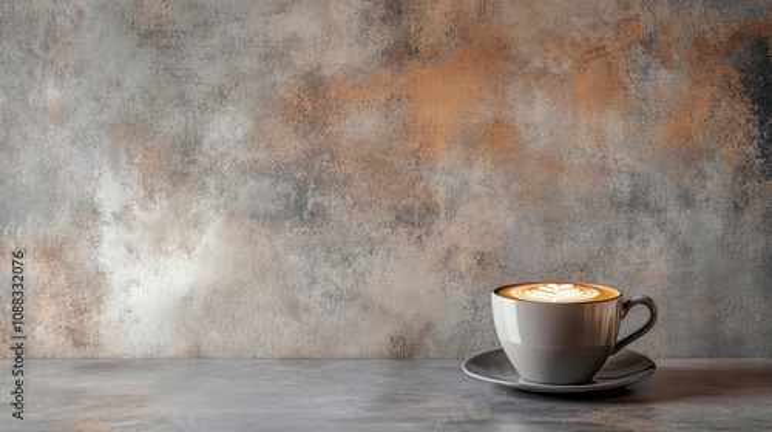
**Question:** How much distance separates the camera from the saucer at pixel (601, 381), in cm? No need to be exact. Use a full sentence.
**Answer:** The distance between the lens and the saucer at pixel (601, 381) is 108 cm.

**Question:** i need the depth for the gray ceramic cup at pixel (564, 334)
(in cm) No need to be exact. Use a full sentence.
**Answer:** The estimated depth of the gray ceramic cup at pixel (564, 334) from the camera is 106 cm.

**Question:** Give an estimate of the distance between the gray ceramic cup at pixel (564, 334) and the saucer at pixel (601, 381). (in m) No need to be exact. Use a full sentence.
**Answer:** The direct distance between the gray ceramic cup at pixel (564, 334) and the saucer at pixel (601, 381) works out to 0.05 m.

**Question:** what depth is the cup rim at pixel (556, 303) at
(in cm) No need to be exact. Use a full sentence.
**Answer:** The cup rim at pixel (556, 303) lies at roughly 105 cm from the camera.

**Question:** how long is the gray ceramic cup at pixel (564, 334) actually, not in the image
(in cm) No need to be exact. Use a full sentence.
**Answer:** Taking its longest dimension, the gray ceramic cup at pixel (564, 334) measures about 12 cm.

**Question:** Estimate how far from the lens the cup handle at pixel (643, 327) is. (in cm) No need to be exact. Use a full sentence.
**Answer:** The range from the camera to the cup handle at pixel (643, 327) is 110 cm.

